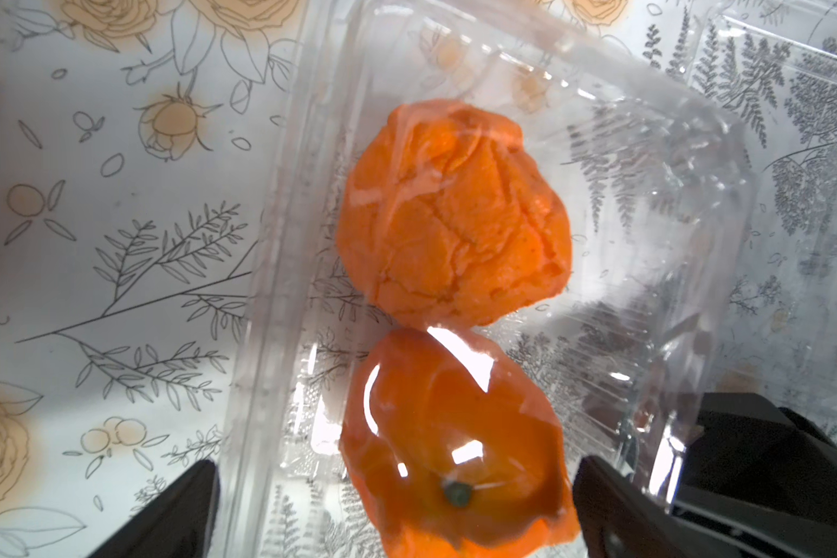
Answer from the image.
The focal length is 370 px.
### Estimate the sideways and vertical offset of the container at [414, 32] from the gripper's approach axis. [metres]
The gripper should go 0.008m right and 0.100m up.

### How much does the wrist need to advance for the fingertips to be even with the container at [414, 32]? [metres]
About 0.100m, forward only.

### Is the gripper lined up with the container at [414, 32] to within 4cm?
no

